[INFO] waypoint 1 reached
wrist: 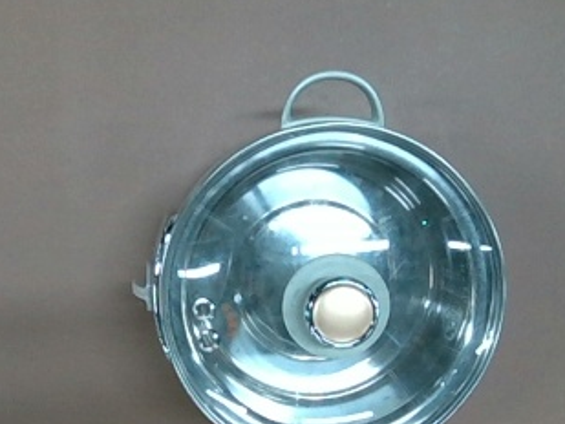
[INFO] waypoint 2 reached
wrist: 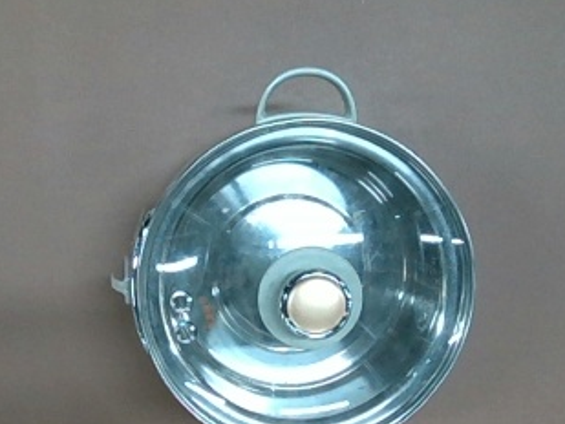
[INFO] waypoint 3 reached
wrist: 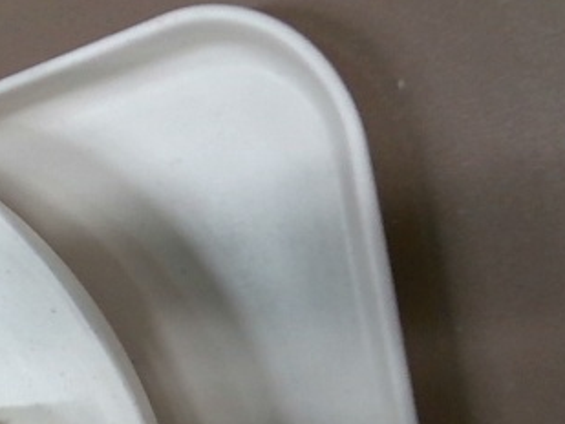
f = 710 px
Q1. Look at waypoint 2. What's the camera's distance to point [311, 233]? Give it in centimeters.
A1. Point [311, 233] appears at a camera distance of 59.3 cm.

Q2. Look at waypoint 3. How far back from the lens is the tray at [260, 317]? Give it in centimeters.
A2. The tray at [260, 317] is at a depth of 15.0 cm.

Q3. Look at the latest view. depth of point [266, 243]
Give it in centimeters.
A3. The depth at point [266, 243] is 14.9 cm.

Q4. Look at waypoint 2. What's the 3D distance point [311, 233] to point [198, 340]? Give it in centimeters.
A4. Between point [311, 233] and point [198, 340], the distance is 13.1 cm.

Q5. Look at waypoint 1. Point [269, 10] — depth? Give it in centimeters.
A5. Along the camera's viewing axis, point [269, 10] is 61.3 cm out.

